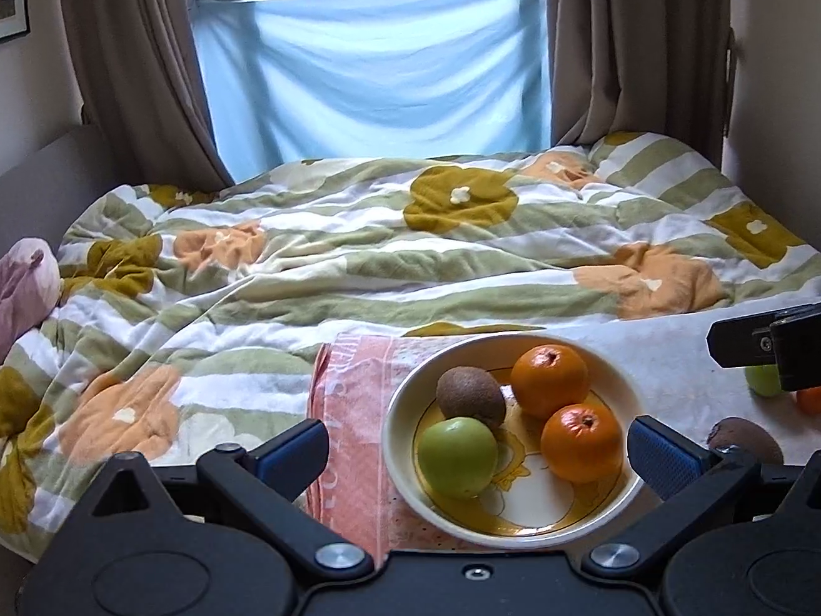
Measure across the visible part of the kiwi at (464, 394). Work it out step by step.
True size ≈ 5.4 cm
Edges: (436, 387), (505, 404)
Apparent size = √((505 − 436)² + (404 − 387)²) = 71 px
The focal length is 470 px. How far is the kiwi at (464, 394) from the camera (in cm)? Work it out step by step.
Depth = focal length × true size / apparent size = 470 × 5.4 / 71 = 35.7 cm
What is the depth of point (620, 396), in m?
0.362
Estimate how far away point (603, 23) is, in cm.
107.6
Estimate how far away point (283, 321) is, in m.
0.819
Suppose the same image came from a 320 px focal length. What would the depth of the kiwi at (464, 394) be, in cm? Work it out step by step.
Depth = focal length × true size / apparent size = 320 × 5.4 / 71 = 24.3 cm
